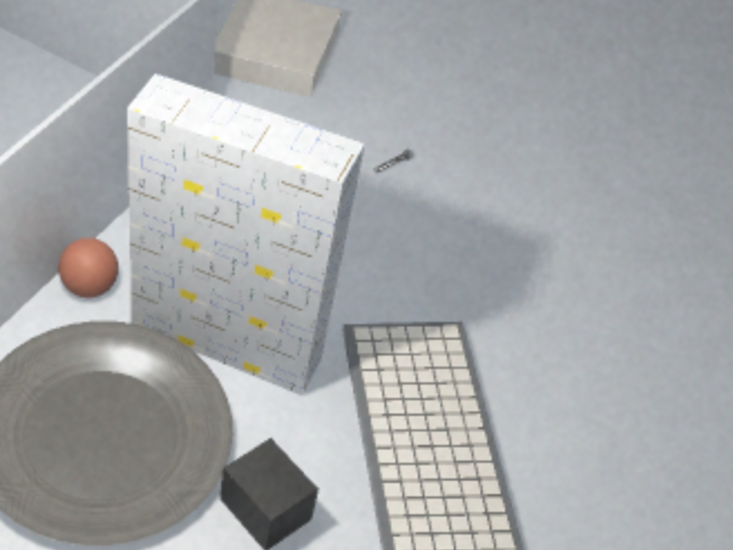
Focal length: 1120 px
From the viewpoint of this photo, the ball at pixel (88, 267) is 46 inches away.
The camera sees the keyboard at pixel (450, 535) at a depth of 42 inches.
The surface at (293, 25) is at a depth of 60 inches.
The real-world distance between the plate at pixel (99, 432) and the keyboard at pixel (450, 535) is approximately 14 inches.
The surface at (298, 153) lies at roughly 38 inches from the camera.
Between the surface at (41, 217) and the surface at (570, 191), the one closer to the camera is the surface at (41, 217).
The z-distance from the camera to the surface at (48, 276) is 48 inches.
The plate at pixel (99, 432) has a depth from the camera of 43 inches.
